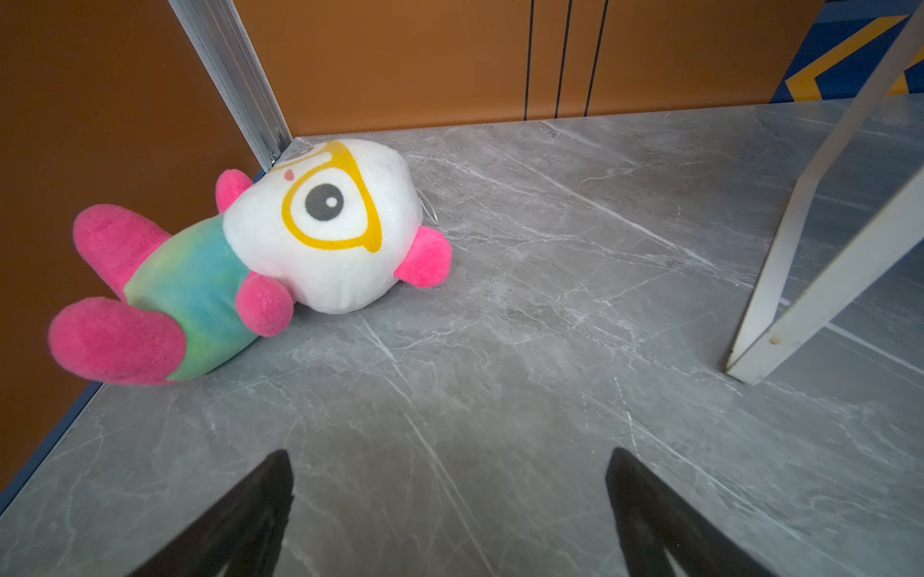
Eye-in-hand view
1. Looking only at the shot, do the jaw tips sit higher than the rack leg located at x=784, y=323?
No.
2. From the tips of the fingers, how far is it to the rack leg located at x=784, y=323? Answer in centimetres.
15
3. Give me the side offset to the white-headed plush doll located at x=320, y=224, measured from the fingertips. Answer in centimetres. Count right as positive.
-7
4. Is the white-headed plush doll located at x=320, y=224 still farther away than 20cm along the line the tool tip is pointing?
No.
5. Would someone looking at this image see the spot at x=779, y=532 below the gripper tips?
Yes.
